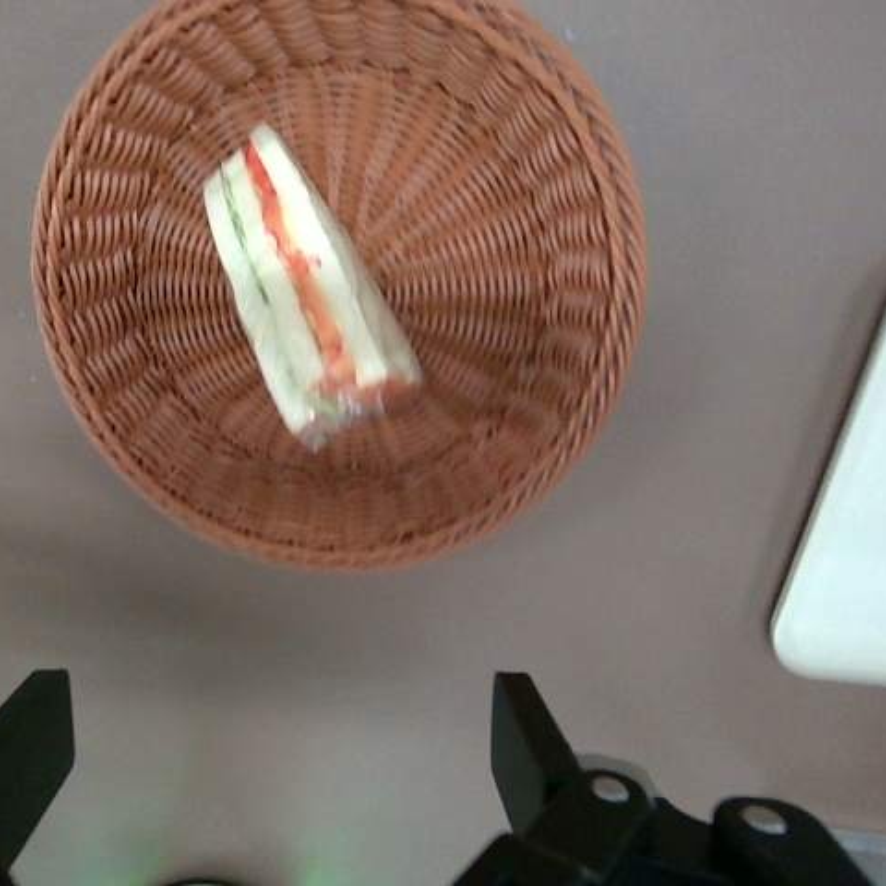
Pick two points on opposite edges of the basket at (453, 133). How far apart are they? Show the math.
Physical size ≈ 28.8 cm
Edges: (35, 285), (643, 285)
Size in pixels = 643 - 35 = 608 px
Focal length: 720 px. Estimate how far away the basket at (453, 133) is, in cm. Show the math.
Distance from the camera = focal length * physical size / size in pixels = 720 * 28.8 / 608 = 34.1 cm
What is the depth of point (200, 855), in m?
0.573
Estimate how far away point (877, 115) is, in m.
0.343
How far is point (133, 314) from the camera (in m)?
0.392
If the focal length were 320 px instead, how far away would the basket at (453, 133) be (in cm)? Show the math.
Distance from the camera = focal length * physical size / size in pixels = 320 * 28.8 / 608 = 15.2 cm
